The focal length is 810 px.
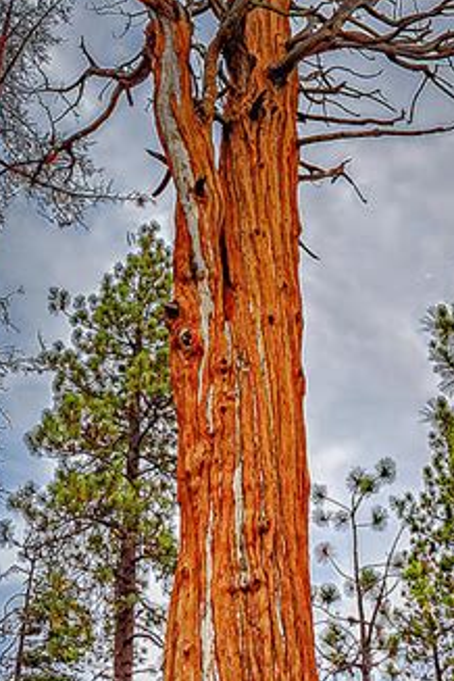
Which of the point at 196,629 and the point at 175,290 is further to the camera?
the point at 175,290

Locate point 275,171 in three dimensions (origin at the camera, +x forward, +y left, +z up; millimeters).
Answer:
(4744, -293, 1010)

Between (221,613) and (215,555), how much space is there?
239 mm

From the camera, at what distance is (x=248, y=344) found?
13.7 feet

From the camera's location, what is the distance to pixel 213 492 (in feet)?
12.7

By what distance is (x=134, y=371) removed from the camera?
11529 millimetres

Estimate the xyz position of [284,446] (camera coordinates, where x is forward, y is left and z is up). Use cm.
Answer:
(402, -28, -50)

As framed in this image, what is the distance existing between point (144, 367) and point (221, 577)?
7.91 meters

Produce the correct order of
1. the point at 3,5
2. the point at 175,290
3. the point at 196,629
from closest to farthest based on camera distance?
the point at 196,629, the point at 175,290, the point at 3,5

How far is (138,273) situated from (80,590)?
445cm

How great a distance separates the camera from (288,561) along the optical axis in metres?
3.81

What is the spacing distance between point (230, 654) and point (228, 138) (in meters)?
2.86

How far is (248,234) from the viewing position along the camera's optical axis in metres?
4.46

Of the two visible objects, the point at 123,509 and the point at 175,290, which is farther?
the point at 123,509

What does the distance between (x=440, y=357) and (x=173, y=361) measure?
9.80ft

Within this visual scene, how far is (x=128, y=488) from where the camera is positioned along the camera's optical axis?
35.4 feet

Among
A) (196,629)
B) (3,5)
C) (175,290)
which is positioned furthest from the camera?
(3,5)

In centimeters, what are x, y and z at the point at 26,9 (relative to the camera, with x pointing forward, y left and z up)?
(1048, 270, 445)

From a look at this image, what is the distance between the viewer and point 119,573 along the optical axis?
11.3 m

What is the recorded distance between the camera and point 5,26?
34.3ft

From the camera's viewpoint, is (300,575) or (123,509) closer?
(300,575)

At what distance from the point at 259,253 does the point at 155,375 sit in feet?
23.9

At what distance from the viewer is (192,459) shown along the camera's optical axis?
13.0 ft
